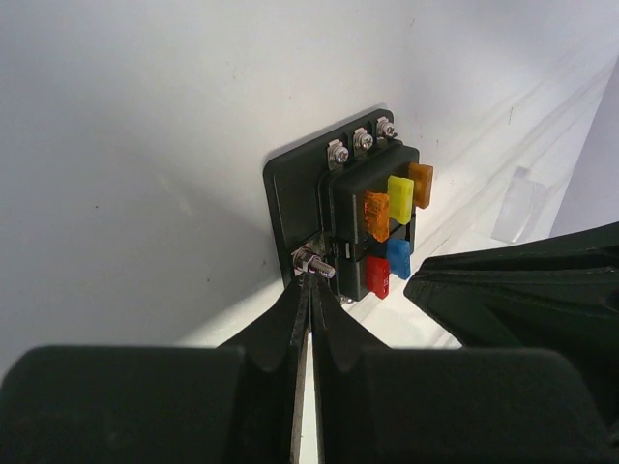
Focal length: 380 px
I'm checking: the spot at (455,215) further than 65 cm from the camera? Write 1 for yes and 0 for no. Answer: 0
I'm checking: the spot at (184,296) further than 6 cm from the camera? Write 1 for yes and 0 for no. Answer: 1
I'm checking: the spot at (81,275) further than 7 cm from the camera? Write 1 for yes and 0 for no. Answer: 1
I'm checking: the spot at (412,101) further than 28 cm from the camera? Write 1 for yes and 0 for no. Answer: 0
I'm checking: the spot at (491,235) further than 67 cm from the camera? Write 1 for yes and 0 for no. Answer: 0
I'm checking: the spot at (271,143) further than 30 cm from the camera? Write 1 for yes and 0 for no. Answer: 0
